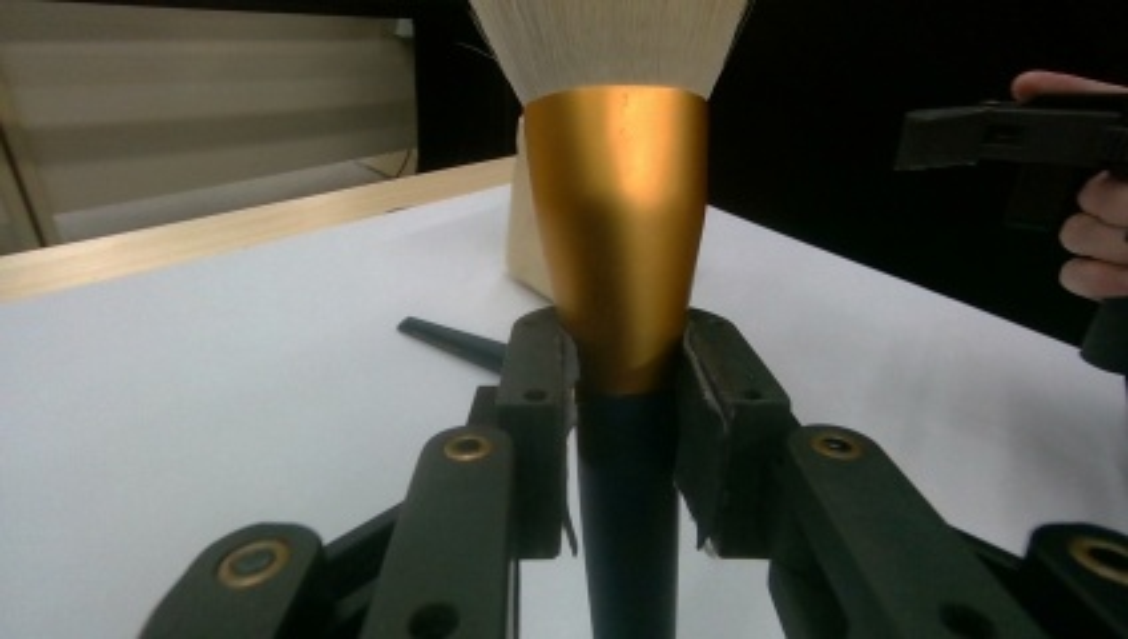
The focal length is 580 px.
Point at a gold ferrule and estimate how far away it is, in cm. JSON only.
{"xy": [613, 137], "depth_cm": 7.3}
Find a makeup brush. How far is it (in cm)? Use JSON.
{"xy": [607, 62], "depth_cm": 7.1}
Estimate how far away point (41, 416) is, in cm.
23.9
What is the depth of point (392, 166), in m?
1.718
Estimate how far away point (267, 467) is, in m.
0.236
